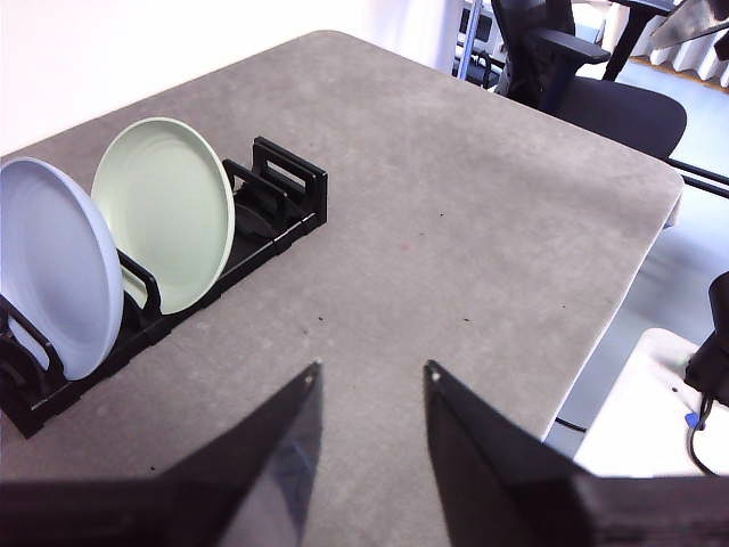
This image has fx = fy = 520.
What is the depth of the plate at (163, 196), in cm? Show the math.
True span ≈ 18.7 cm
Opposite edges: (120, 132), (216, 276)
Apparent span = √((216 − 120)² + (276 − 132)²) = 173 px
Distance from the camera = focal length × true span ÷ apparent span = 520 × 18.7 ÷ 173 = 56.2 cm
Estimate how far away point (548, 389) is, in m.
0.532
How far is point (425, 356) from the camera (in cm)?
54.7
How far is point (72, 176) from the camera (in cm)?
70.6
